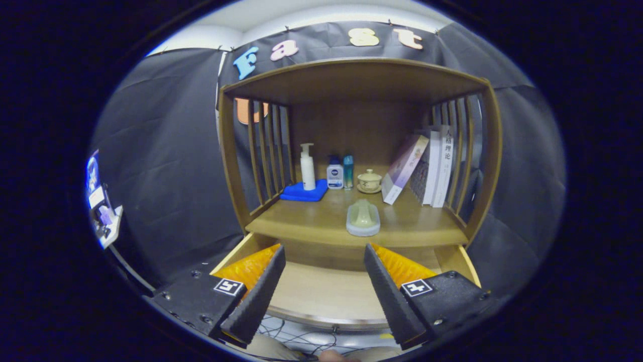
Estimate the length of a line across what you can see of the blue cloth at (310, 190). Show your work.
Real span ≈ 16.6 cm
Endpoints: (280, 196), (327, 188)
Span in pixels = √((327 − 280)² + (196 − 188)²) = 48 px
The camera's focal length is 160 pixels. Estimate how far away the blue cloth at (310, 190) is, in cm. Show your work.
Depth = focal length × real span / span in pixels = 160 × 16.6 / 48 = 55.3 cm
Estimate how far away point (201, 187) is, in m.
0.848
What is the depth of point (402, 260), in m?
0.102
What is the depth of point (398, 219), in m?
0.363
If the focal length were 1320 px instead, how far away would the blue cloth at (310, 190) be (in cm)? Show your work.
Depth = focal length × real span / span in pixels = 1320 × 16.6 / 48 = 456.5 cm
